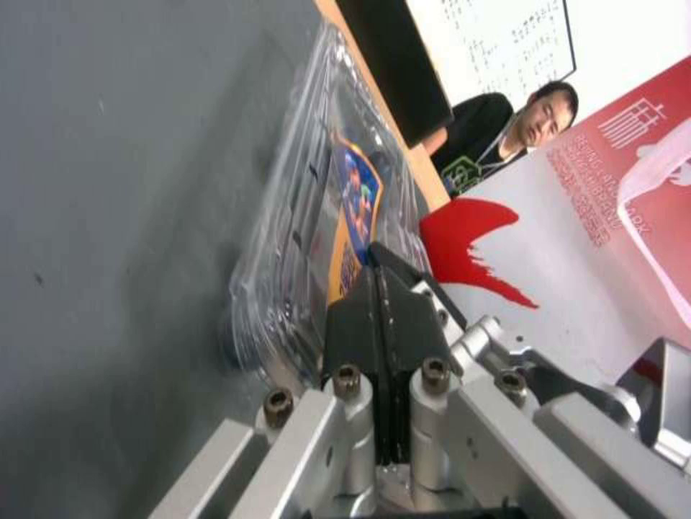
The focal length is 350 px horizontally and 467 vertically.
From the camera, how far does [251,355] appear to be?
0.126m

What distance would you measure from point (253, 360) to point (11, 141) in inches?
3.15

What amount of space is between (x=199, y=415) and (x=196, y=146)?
0.076m

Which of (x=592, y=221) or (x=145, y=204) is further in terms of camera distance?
(x=592, y=221)

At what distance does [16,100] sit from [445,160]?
1.912 metres

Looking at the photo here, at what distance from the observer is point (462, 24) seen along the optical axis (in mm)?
2391

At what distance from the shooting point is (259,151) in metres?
0.171

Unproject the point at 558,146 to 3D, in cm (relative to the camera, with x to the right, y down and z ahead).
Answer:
(20.8, -8.5, 33.9)

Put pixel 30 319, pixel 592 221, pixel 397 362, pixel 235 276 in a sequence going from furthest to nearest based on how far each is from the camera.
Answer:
pixel 592 221 > pixel 235 276 > pixel 397 362 > pixel 30 319

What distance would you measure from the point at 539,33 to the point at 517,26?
168 millimetres

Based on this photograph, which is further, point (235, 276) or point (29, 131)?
point (235, 276)

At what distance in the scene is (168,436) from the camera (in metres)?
0.088

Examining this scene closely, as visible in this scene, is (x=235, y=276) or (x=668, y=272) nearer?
(x=235, y=276)

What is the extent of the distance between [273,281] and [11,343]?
0.082m

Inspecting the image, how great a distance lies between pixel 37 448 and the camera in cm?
6.6

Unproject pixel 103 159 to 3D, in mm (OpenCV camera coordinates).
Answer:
(-69, -22, 98)

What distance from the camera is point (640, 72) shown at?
2.542 m

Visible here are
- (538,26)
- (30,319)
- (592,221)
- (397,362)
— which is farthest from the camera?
(538,26)

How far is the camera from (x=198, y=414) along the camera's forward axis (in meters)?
0.098

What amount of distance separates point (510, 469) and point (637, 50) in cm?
335.4

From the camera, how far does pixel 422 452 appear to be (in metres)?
0.095

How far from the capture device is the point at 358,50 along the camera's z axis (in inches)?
19.20

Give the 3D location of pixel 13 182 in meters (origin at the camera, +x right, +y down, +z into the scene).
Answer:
(-0.074, -0.014, 0.077)
